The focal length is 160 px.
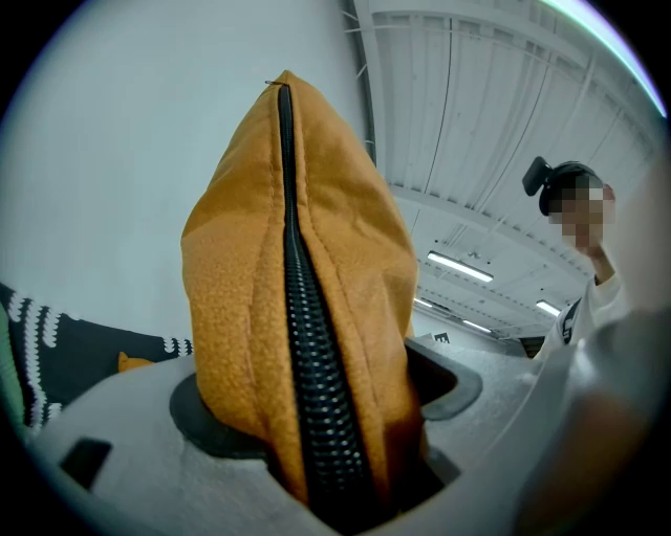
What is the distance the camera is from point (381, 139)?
1.325 meters

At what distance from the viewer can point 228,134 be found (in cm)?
43.7

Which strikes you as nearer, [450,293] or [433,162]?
[433,162]

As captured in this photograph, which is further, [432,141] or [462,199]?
[462,199]

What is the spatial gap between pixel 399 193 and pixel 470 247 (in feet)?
5.088

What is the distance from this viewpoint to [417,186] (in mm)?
1815

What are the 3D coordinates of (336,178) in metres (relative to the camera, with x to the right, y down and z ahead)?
(0.000, -0.076, 0.128)

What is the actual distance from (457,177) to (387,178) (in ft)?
2.911

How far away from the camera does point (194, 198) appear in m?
0.441

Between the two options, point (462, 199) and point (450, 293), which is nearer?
point (462, 199)

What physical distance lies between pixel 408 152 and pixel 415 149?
3.66 inches

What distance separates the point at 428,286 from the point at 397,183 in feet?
10.973

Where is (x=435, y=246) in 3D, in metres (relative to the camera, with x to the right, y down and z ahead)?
(1.844, -0.359, 2.669)

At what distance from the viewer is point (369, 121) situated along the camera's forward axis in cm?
126.0

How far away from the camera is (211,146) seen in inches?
16.04

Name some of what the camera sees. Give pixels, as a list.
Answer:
- zipper (311,356)

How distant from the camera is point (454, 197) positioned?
164.0 centimetres

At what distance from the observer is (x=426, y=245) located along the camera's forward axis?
9.174ft
